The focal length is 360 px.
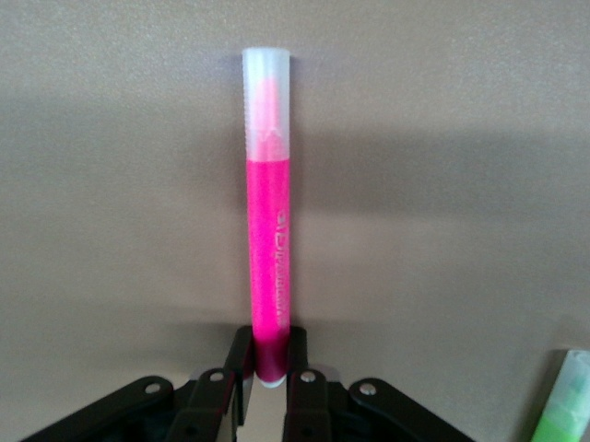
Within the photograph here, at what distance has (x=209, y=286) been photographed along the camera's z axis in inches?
5.90

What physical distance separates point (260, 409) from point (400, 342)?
74 mm

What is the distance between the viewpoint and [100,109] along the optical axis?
128 mm

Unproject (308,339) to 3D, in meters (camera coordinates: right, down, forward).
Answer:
(0.005, 0.052, 0.158)

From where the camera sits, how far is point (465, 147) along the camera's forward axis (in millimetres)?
131

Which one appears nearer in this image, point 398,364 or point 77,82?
point 77,82

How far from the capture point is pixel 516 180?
0.441 feet

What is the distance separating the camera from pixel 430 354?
0.16 meters

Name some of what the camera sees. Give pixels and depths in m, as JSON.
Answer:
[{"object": "green pen", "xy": [561, 400], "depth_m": 0.159}]

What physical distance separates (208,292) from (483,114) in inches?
4.99

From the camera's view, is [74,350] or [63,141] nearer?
[63,141]

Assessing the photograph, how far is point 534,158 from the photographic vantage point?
0.433 feet

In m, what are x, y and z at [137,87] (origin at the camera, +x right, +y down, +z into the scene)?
(-0.056, -0.048, 0.125)

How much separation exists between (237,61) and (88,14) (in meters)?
0.05

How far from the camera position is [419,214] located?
0.457 ft

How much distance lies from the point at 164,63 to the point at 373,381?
0.417ft

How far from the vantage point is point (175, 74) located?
0.406 ft

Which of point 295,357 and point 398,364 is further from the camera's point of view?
point 398,364
